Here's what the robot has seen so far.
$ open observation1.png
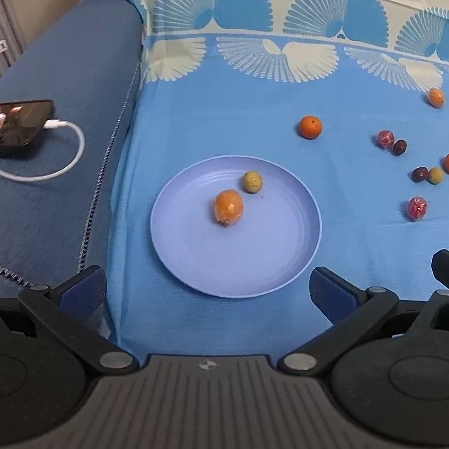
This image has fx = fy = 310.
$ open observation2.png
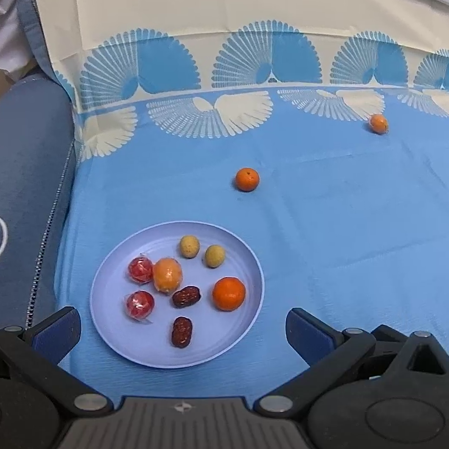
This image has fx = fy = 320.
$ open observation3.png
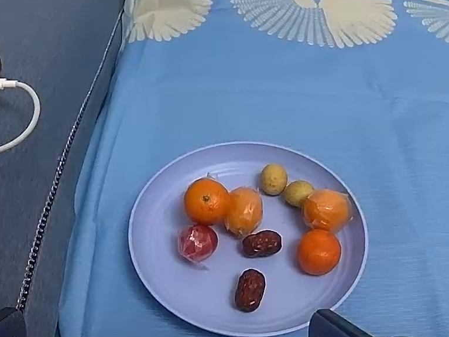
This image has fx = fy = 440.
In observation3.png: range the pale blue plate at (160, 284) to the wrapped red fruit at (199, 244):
4.5 cm
